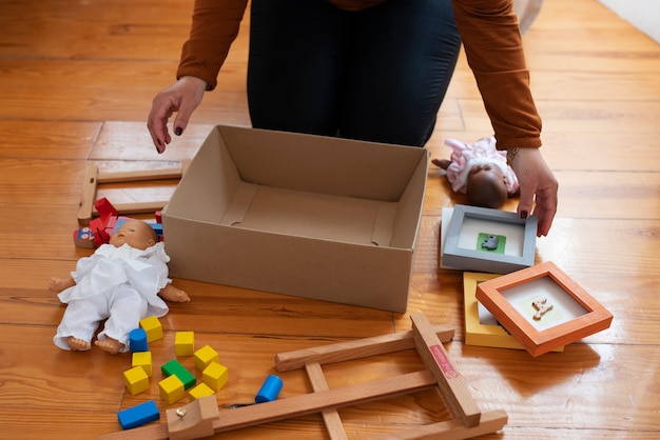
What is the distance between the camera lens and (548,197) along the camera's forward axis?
111 cm

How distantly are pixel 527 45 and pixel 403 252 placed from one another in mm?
1182

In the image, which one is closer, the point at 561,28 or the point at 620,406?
the point at 620,406

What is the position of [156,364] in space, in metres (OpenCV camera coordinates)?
(-0.25, 0.21, 1.02)

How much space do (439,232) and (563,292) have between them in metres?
0.27

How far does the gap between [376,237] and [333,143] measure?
0.62ft

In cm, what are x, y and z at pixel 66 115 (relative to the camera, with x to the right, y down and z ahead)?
(-60, -24, 159)

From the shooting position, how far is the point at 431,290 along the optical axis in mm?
1163

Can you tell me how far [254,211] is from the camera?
1291 mm

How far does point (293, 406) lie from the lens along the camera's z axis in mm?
931

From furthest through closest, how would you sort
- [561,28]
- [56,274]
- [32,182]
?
[561,28]
[32,182]
[56,274]

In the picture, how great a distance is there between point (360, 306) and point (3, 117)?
0.98 m

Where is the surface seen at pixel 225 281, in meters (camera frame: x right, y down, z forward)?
(-0.17, 0.10, 1.14)

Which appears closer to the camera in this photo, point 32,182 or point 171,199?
point 171,199

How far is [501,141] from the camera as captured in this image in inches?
43.8

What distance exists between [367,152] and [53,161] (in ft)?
2.17

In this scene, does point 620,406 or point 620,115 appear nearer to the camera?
point 620,406

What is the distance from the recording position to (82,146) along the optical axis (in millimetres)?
1488

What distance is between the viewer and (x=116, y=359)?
102 centimetres

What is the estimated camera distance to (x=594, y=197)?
4.52ft

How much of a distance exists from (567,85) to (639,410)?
100 cm

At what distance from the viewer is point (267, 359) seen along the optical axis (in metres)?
1.03

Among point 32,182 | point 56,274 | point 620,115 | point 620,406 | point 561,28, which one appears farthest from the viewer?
point 561,28
